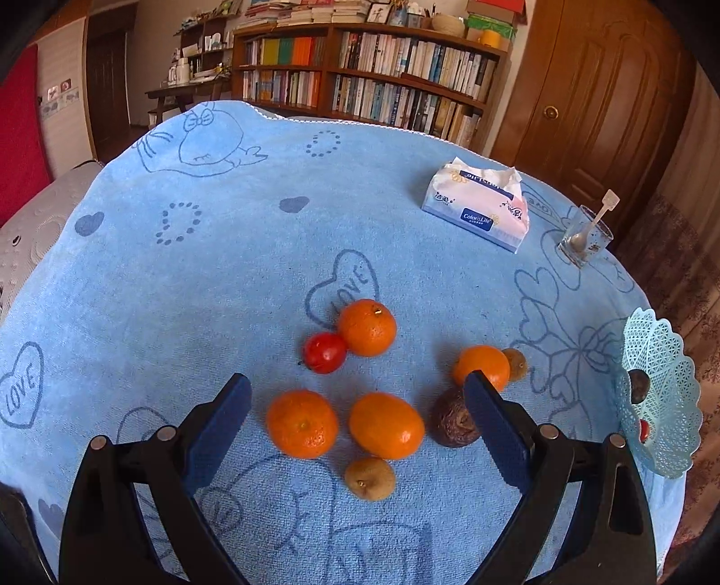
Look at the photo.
**Question:** Please report the distance between the lens and the surface at x=242, y=94.
**Answer:** 140 centimetres.

**Question:** What's the distance from my viewpoint to the blue cloth at x=225, y=279?
**Answer:** 21 centimetres.

**Question:** Which one's nearer, the surface at x=435, y=213 or the surface at x=391, y=422?
**Answer:** The surface at x=391, y=422.

**Question:** is the surface at x=462, y=413 behind the surface at x=414, y=108 depth-wise
**Answer:** Nope.

**Question:** farther from camera: the surface at x=150, y=383 than the surface at x=145, y=193?
**Answer:** Nope.

